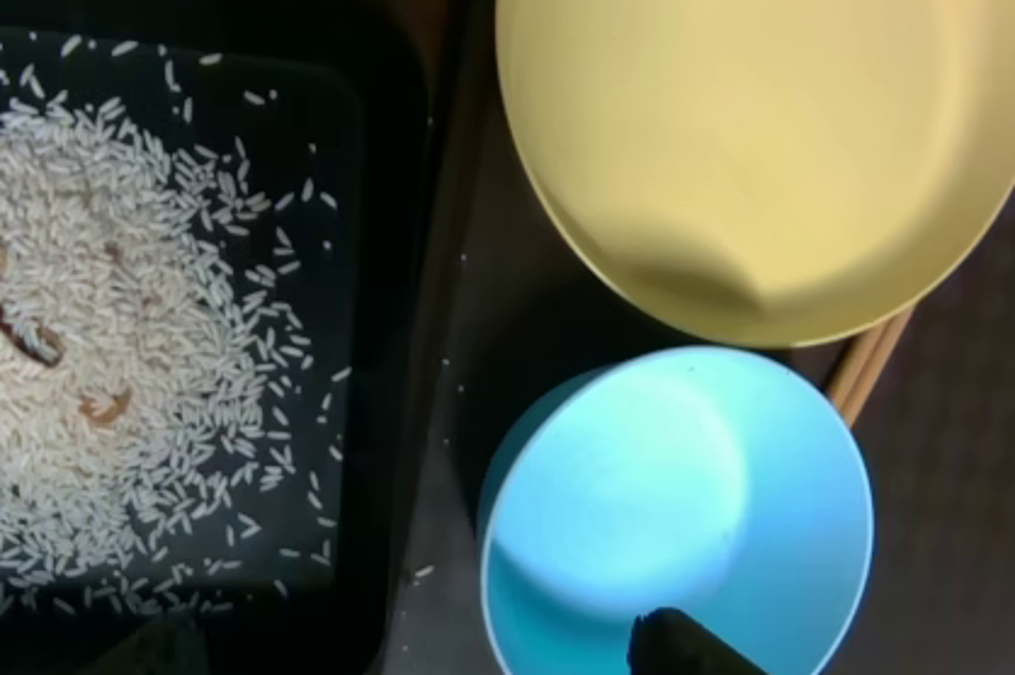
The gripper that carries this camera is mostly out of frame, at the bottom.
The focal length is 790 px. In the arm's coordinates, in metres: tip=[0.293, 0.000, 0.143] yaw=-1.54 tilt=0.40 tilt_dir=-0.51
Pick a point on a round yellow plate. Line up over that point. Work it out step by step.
Round yellow plate: at (773, 88)
Spot straight below the gripper: (306, 426)
Error right in the image ≈ 0.149 m
Error up in the image ≈ 0.108 m
Image right, in the arm's axes = (cos(yaw), sin(yaw)) = (cos(-1.54), sin(-1.54)) = (0.031, -1.000)
Image up, in the arm's axes = (-sin(yaw), cos(yaw)) = (1.000, 0.031)
Move = error right · image right + error up · image up = 0.149 · (0.031, -1.000) + 0.108 · (1.000, 0.031) = (0.113, -0.146) m
Goal = tip + move = (0.293, 0.000) + (0.113, -0.146) = (0.406, -0.146) m
Distance to move = √(0.113² + (-0.146)²) = 0.185 m
Lined up before the move (within 0.02 m)? 0.185 ≥ 0.02, so no
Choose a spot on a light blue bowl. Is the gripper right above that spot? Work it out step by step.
Light blue bowl: at (681, 494)
Spot straight below the gripper: (306, 426)
Error right in the image ≈ 0.127 m
Error up in the image ≈ -0.027 m
Image right, in the arm's axes = (cos(yaw), sin(yaw)) = (cos(-1.54), sin(-1.54)) = (0.031, -1.000)
Image up, in the arm's axes = (-sin(yaw), cos(yaw)) = (1.000, 0.031)
Move = error right · image right + error up · image up = 0.127 · (0.031, -1.000) + (-0.027) · (1.000, 0.031) = (-0.023, -0.128) m
Goal = tip + move = (0.293, 0.000) + (-0.023, -0.128) = (0.270, -0.128) m
Distance to move = √((-0.023)² + (-0.128)²) = 0.130 m
Lined up (within 0.02 m)? 0.130 ≥ 0.02, so no
